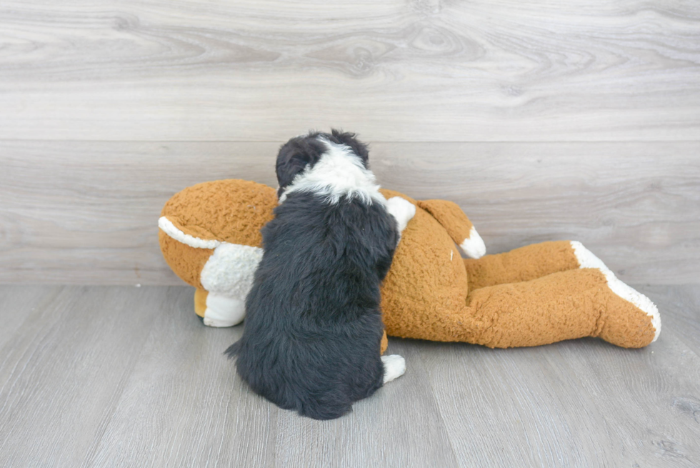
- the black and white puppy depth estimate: 27.1 inches
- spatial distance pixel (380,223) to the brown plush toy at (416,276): 3.9 inches
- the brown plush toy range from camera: 30.9 inches
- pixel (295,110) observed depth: 35.2 inches
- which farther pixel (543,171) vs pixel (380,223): Pixel (543,171)
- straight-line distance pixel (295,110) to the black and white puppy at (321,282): 11.6 inches
